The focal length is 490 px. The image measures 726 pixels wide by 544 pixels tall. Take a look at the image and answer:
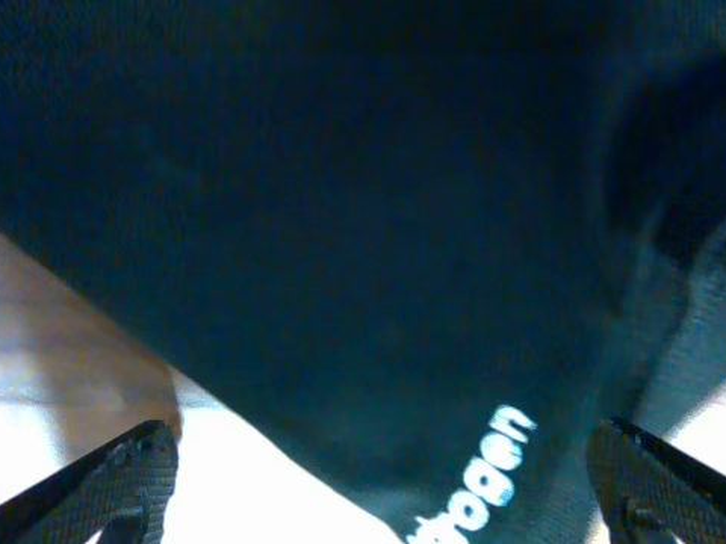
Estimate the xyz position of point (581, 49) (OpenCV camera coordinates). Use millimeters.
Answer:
(48, -49, 104)

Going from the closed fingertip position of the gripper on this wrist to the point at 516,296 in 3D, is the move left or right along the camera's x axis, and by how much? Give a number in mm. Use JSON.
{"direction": "right", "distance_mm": 32}

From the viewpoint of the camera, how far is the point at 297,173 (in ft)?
0.316

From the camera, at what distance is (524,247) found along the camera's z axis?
10.9 cm

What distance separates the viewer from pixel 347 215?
10.0 centimetres

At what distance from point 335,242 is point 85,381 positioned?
0.183ft

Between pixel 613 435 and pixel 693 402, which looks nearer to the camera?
pixel 613 435

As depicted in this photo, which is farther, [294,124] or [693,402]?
[693,402]

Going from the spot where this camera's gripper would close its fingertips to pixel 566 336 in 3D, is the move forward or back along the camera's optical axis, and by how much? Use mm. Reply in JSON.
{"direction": "forward", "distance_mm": 18}

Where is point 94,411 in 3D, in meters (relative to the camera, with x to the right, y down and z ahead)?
(-0.053, 0.028, 0.099)

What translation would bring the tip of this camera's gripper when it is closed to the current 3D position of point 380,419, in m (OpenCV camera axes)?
(0.001, -0.001, 0.013)

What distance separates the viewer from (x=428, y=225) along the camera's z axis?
0.339 ft

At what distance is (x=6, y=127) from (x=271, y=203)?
4.5cm

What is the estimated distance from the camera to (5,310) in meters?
0.093

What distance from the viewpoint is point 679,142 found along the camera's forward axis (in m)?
0.107

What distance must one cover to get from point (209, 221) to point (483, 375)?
6.7cm

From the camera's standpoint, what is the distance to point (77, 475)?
0.071 metres

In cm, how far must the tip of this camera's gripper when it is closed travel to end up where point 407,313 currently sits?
2.8

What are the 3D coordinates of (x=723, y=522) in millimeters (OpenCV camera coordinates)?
(45, 31, 59)

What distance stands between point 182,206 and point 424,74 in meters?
0.054

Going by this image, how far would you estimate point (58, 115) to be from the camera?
0.086 m

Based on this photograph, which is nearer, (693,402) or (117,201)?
(117,201)

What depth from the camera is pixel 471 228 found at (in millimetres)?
105

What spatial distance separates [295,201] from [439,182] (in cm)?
3.0

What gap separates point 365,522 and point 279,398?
0.129ft
